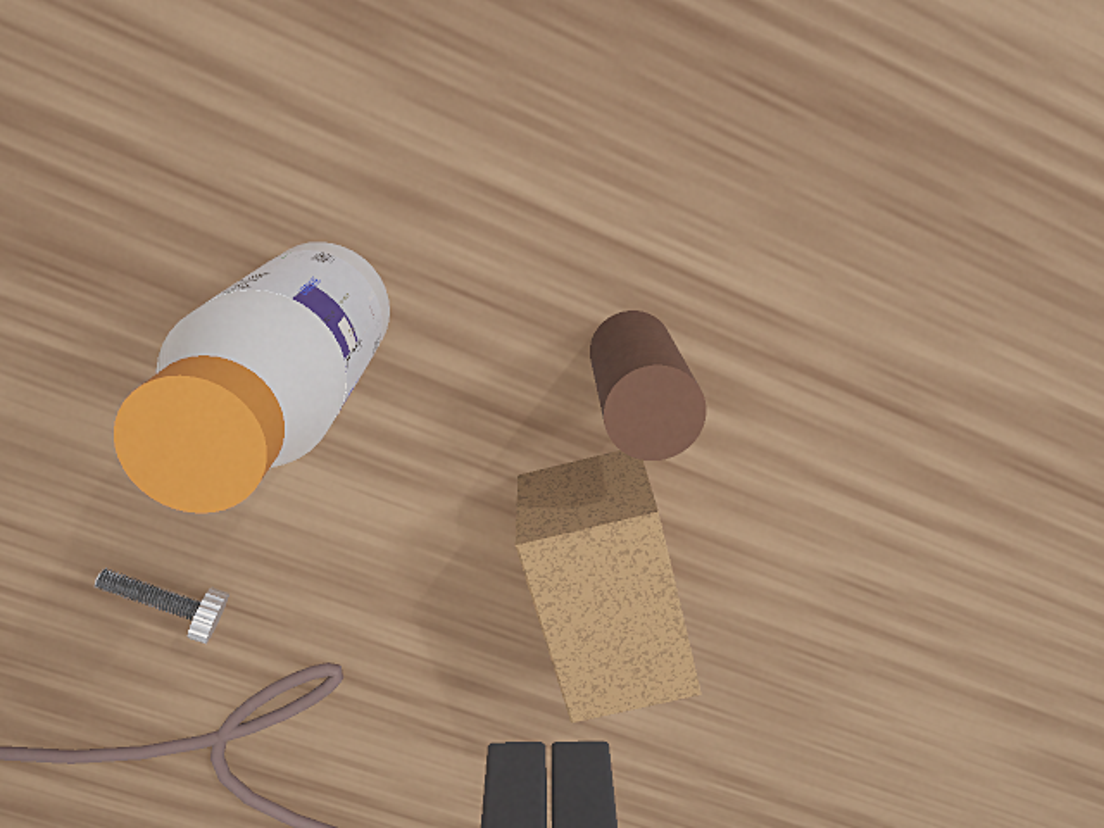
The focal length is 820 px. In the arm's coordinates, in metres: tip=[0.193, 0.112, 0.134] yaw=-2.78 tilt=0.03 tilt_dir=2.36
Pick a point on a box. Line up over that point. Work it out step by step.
Box: pixel (604, 585)
Where the gripper would land: (540, 433)
Offset right in the picture ≈ 0.019 m
Offset up in the picture ≈ -0.030 m
Picture right, in the arm's axes = (cos(yaw), sin(yaw)) = (cos(-2.78), sin(-2.78)) = (-0.935, -0.354)
Picture up, in the arm's axes = (-sin(yaw), cos(yaw)) = (0.354, -0.935)
Move = offset right × picture right + offset up × picture up = 0.019 × (-0.935, -0.354) + (-0.030) × (0.354, -0.935) = (-0.028, 0.021) m
New position = tip + move = (0.193, 0.112) + (-0.028, 0.021) = (0.165, 0.133) m
Length of the move = √((-0.028)² + 0.021²) = 0.035 m
Lined up before the move (within 0.02 m)? 0.035 ≥ 0.02, so no
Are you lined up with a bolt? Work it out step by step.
Bolt: pixel (169, 601)
Where the gripper would land: (540, 433)
Offset right in the picture ≈ -0.134 m
Offset up in the picture ≈ -0.058 m
Picture right, in the arm's axes = (cos(yaw), sin(yaw)) = (cos(-2.78), sin(-2.78)) = (-0.935, -0.354)
Picture up, in the arm's axes = (-sin(yaw), cos(yaw)) = (0.354, -0.935)
Move = offset right × picture right + offset up × picture up = -0.134 × (-0.935, -0.354) + (-0.058) × (0.354, -0.935) = (0.105, 0.102) m
New position = tip + move = (0.193, 0.112) + (0.105, 0.102) = (0.298, 0.214) m
Length of the move = √(0.105² + 0.102²) = 0.146 m
Lined up (within 0.02 m)? 0.146 ≥ 0.02, so no
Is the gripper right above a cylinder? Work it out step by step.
Cylinder: pixel (646, 387)
Where the gripper would land: (540, 433)
Offset right in the picture ≈ 0.028 m
Offset up in the picture ≈ 0.038 m
Picture right, in the arm's axes = (cos(yaw), sin(yaw)) = (cos(-2.78), sin(-2.78)) = (-0.935, -0.354)
Picture up, in the arm's axes = (-sin(yaw), cos(yaw)) = (0.354, -0.935)
Move = offset right × picture right + offset up × picture up = 0.028 × (-0.935, -0.354) + 0.038 × (0.354, -0.935) = (-0.013, -0.045) m
New position = tip + move = (0.193, 0.112) + (-0.013, -0.045) = (0.180, 0.067) m
Length of the move = √((-0.013)² + (-0.045)²) = 0.047 m
Lined up (within 0.02 m)? 0.047 ≥ 0.02, so no
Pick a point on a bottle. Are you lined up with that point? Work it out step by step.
Bottle: pixel (252, 378)
Where the gripper would land: (540, 433)
Offset right in the picture ≈ -0.061 m
Offset up in the picture ≈ 0.057 m
Picture right, in the arm's axes = (cos(yaw), sin(yaw)) = (cos(-2.78), sin(-2.78)) = (-0.935, -0.354)
Picture up, in the arm's axes = (-sin(yaw), cos(yaw)) = (0.354, -0.935)
Move = offset right × picture right + offset up × picture up = -0.061 × (-0.935, -0.354) + 0.057 × (0.354, -0.935) = (0.077, -0.032) m
New position = tip + move = (0.193, 0.112) + (0.077, -0.032) = (0.270, 0.080) m
Length of the move = √(0.077² + (-0.032)²) = 0.083 m
Lined up (within 0.02 m)? 0.083 ≥ 0.02, so no
